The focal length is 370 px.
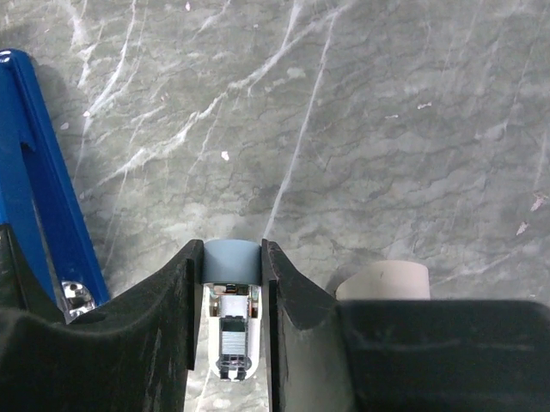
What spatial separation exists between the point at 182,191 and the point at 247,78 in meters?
0.067

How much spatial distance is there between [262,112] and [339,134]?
4.1 cm

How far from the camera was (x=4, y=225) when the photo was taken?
141 mm

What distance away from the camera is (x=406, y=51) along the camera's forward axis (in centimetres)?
19.0

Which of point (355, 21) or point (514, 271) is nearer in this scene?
point (355, 21)

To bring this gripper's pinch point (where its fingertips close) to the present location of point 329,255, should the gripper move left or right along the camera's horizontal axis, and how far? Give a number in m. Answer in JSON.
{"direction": "right", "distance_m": 0.045}

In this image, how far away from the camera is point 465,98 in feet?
0.639

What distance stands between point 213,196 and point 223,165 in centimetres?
1.7

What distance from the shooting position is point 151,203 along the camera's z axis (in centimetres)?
19.4

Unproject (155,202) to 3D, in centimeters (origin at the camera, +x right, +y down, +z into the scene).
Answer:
(-6.3, -0.2, 19.4)

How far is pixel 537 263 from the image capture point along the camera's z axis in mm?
210

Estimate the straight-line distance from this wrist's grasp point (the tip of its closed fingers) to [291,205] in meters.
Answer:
0.058

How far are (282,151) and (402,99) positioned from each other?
66 mm

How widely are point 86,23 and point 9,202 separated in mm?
97

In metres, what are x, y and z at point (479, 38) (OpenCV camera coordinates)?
(0.101, -0.083, 0.191)

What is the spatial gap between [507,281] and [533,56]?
11.7cm

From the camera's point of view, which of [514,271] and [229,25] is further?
[514,271]

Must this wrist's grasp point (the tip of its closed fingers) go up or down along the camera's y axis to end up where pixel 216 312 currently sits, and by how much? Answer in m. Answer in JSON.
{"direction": "down", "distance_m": 0.035}

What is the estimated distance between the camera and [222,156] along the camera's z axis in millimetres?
192

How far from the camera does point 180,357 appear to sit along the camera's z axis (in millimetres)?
91

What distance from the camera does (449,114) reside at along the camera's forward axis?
0.195 m

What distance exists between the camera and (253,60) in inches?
7.32

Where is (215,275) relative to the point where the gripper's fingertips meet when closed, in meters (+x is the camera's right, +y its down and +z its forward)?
(-0.005, 0.006, -0.017)

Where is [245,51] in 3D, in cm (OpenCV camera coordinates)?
(-1.5, -7.8, 18.5)
